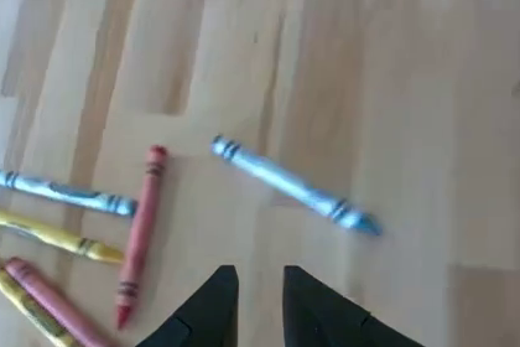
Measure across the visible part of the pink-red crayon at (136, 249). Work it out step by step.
Real span ≈ 9.2 cm
Edges: (118, 329), (160, 146)
Apparent span = sqrt((160 - 118)^2 + (329 - 146)^2) = 188 px
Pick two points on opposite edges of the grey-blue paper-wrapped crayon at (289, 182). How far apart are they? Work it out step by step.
Real span ≈ 9.2 cm
Edges: (214, 139), (381, 234)
Apparent span = sqrt((381 - 214)^2 + (234 - 139)^2) = 192 px
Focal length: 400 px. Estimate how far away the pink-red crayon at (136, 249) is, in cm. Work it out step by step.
Distance from the camera = focal length * real span / apparent span = 400 * 9.2 / 188 = 19.6 cm
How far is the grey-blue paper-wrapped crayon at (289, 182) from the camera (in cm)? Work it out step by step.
Distance from the camera = focal length * real span / apparent span = 400 * 9.2 / 192 = 19.2 cm
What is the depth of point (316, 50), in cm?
21.5
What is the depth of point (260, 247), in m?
0.193
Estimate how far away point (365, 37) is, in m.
0.213
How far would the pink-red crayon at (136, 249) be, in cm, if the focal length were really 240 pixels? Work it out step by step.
Distance from the camera = focal length * real span / apparent span = 240 * 9.2 / 188 = 11.7 cm
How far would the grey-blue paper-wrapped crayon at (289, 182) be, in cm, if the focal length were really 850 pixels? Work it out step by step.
Distance from the camera = focal length * real span / apparent span = 850 * 9.2 / 192 = 40.7 cm
